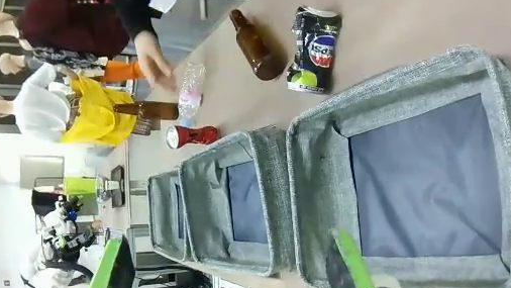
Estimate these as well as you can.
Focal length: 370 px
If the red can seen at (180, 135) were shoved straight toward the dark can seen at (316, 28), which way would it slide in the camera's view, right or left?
Right
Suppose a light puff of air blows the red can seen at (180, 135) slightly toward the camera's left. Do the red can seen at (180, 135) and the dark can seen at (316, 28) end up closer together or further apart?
Further apart
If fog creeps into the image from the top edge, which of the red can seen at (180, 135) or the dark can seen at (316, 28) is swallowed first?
The dark can
